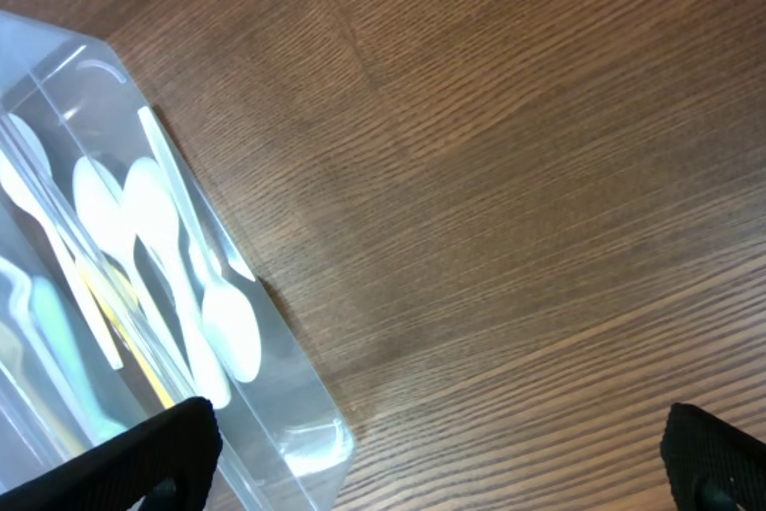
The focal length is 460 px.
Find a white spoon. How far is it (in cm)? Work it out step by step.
Location: (227, 314)
Edges: (143, 108), (253, 379)
Apparent size = √((253 − 143)² + (379 − 108)²) = 292 px
Real size ≈ 17.4 cm
Distance = focal length × real size ÷ apparent size = 460 × 17.4 ÷ 292 = 27.4 cm
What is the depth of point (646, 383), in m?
0.250
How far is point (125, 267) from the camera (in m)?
0.286
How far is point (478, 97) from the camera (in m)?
0.231
